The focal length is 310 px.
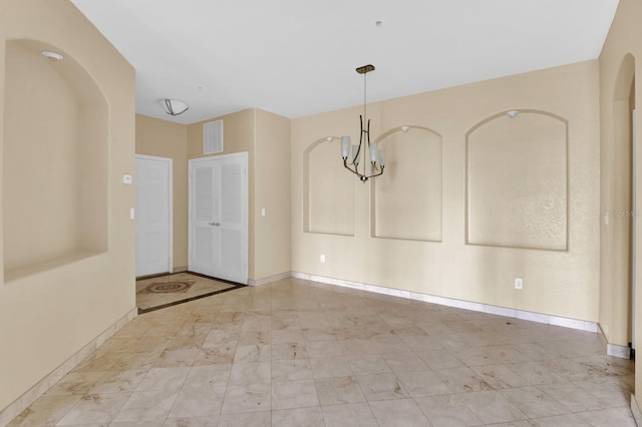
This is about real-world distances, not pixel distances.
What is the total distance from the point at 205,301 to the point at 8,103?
2.76 metres

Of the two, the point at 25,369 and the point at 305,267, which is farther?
the point at 305,267

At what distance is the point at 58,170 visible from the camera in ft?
8.36

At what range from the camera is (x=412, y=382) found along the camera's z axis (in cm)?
219

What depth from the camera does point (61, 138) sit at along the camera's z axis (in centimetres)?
259

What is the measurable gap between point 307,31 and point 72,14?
1.82 m

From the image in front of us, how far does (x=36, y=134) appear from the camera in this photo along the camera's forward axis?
2.31 meters

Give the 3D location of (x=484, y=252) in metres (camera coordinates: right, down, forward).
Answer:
(1.91, 0.45, 3.60)

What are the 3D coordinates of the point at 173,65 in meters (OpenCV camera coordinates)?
(-1.58, -1.58, 3.29)

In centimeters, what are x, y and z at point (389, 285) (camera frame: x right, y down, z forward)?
(97, 101, 432)

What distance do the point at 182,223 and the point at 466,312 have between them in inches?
188

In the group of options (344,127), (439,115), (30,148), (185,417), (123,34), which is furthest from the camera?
(344,127)

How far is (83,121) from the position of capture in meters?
2.86

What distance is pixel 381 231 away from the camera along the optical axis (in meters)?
4.50

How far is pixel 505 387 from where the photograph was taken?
212 centimetres

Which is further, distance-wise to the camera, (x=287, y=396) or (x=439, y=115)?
(x=439, y=115)

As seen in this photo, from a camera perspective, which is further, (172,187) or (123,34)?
(172,187)

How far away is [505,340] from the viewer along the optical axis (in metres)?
2.87

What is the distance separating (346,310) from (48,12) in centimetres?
371

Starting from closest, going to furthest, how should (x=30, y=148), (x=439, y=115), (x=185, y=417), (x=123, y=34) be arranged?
(x=185, y=417), (x=30, y=148), (x=123, y=34), (x=439, y=115)

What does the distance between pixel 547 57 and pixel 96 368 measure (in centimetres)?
485

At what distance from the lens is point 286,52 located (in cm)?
303

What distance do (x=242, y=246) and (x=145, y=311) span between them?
1.61 metres
